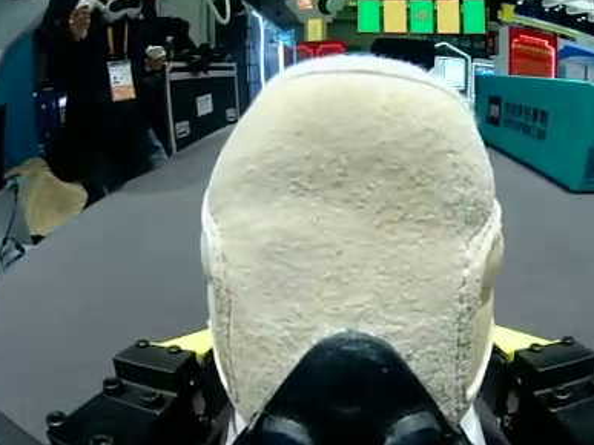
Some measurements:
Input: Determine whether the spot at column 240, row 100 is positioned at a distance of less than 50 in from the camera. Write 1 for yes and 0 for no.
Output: 0
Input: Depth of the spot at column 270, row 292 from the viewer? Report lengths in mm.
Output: 65
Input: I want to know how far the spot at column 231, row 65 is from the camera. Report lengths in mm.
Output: 2490
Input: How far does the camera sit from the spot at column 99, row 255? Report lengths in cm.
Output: 24.9
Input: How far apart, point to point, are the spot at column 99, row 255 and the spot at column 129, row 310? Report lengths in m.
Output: 0.101
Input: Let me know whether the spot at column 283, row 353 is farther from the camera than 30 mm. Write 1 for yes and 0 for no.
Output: 1
